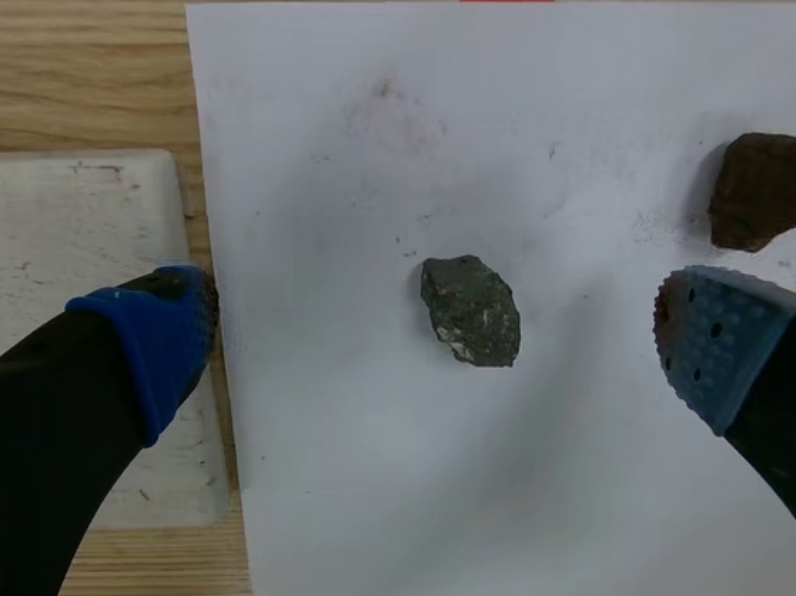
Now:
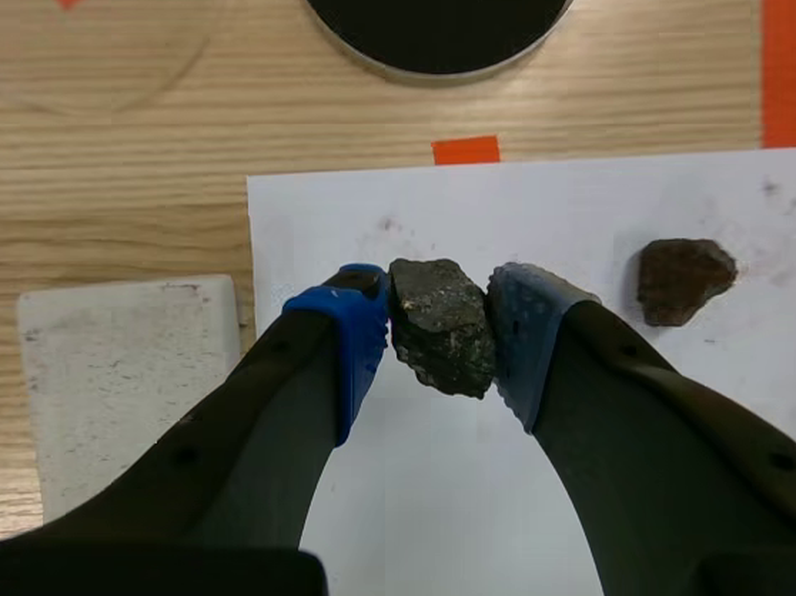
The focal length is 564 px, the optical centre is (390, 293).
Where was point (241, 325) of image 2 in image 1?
[188, 218]
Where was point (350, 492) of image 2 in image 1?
[326, 413]
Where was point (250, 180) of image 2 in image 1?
[190, 9]
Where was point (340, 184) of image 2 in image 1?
[319, 23]
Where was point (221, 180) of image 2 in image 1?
[147, 7]
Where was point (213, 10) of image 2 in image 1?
out of view
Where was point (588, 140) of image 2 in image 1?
out of view
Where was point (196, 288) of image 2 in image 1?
[119, 171]
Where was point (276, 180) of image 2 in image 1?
[226, 12]
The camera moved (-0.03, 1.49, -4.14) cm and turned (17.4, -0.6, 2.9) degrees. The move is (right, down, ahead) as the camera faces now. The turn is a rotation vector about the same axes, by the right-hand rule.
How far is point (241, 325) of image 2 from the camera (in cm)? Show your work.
In image 1: (188, 218)
Lens distortion: small
Without the rotation = (188, 218) rotated by (-17.4, 0.6, -2.9) degrees = (194, 401)
Shift in y = 401 - 325 = 76 px
Pixels from centre = 401 - 293 = 108 px
Depth = (focal length * move down - pixels from centre * move ahead) / shift = (564 * 1.49 - 108 * (-4.14)) / 76 = (840.36 - (-447.12)) / 76 = 1287.48 / 76 = 16.9 cm
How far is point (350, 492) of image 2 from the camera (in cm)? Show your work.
In image 1: (326, 413)
Lens distortion: small
Without the rotation = (326, 413) rotated by (-17.4, 0.6, -2.9) degrees = (336, 614)
Shift in y = 614 - 492 = 122 px
Pixels from centre = 614 - 293 = 321 px
Depth = (focal length * move down - pixels from centre * move ahead) / shift = (564 * 1.49 - 321 * (-4.14)) / 122 = (840.36 - (-1328.94)) / 122 = 2169.3 / 122 = 17.8 cm
